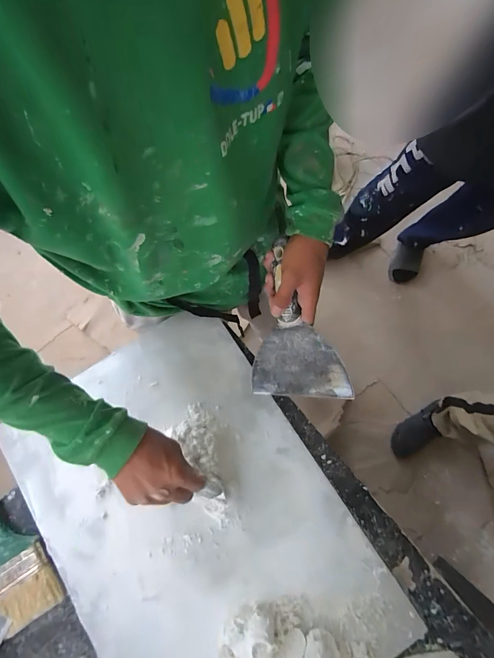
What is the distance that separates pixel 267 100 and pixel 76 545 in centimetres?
63.2

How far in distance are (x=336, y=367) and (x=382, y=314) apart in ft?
3.76

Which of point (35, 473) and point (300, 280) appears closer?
point (300, 280)

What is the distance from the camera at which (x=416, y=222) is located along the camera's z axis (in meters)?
1.33

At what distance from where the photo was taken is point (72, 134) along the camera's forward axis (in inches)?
8.53

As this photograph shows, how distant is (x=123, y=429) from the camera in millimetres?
390

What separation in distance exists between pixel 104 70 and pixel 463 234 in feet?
3.91

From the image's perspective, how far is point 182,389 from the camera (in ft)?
1.86

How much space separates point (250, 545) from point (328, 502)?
0.13m

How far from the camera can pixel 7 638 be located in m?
0.47

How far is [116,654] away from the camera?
472 mm

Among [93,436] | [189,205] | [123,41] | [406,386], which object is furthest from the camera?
[406,386]

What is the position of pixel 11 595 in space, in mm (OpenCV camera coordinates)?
(-341, 387, 484)

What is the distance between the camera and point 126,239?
0.32 meters

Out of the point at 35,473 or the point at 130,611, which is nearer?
the point at 130,611

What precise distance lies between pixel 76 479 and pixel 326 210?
53.2 cm

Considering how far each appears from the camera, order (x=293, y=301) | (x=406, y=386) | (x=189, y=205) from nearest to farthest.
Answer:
(x=189, y=205)
(x=293, y=301)
(x=406, y=386)

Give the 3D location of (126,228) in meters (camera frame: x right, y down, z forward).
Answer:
(-0.108, -0.090, 0.305)

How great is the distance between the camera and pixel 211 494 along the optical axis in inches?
19.14

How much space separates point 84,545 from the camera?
1.663 ft

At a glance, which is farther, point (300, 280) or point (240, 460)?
point (240, 460)

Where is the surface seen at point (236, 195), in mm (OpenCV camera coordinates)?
(-10, -136, 347)

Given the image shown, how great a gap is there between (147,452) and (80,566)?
0.28 meters
